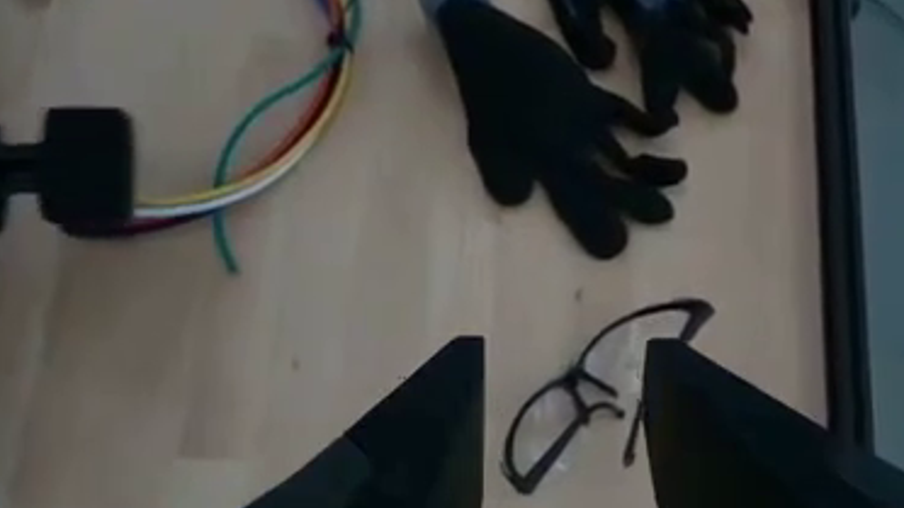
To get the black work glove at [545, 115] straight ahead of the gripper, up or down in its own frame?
down
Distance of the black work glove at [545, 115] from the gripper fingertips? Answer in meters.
0.391
